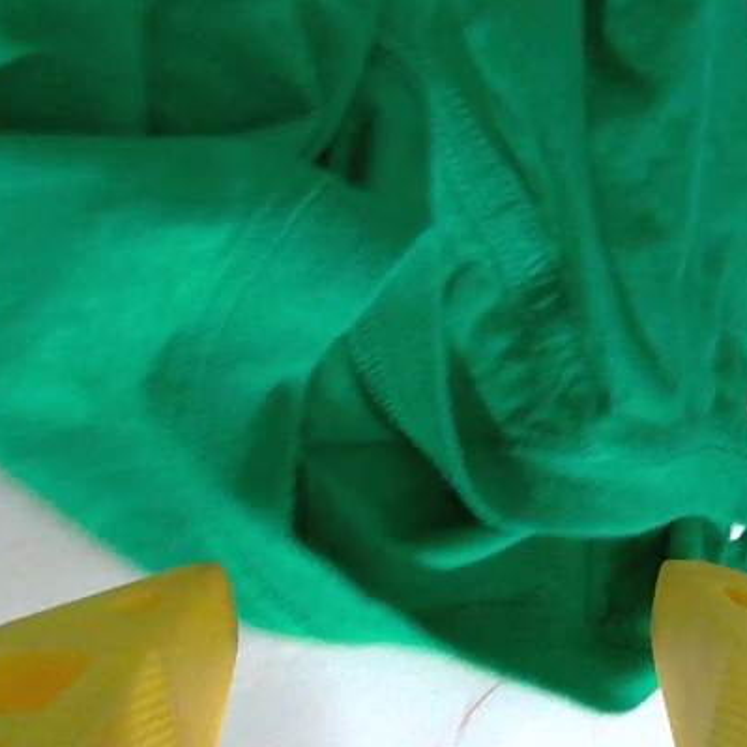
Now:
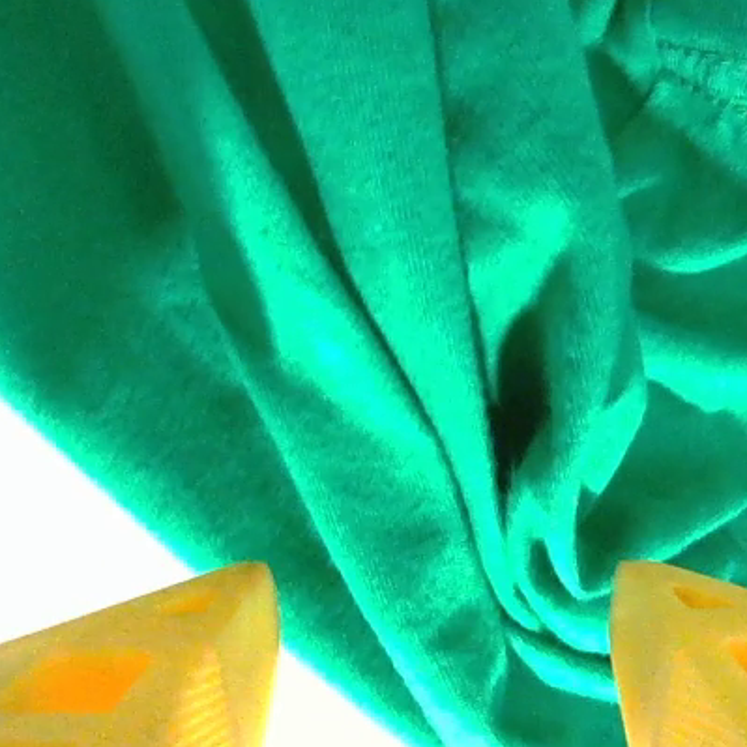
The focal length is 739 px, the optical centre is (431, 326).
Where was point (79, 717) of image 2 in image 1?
on the gripper
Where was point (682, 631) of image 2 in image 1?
on the gripper
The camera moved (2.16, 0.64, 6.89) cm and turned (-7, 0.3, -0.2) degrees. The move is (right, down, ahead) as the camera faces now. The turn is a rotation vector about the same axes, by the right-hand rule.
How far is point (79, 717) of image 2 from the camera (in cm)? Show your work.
In image 1: it moves with the camera, so can't triangulate
Estimated depth ≈ 6.0 cm
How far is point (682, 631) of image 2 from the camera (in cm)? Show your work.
In image 1: it moves with the camera, so can't triangulate
Estimated depth ≈ 7.2 cm
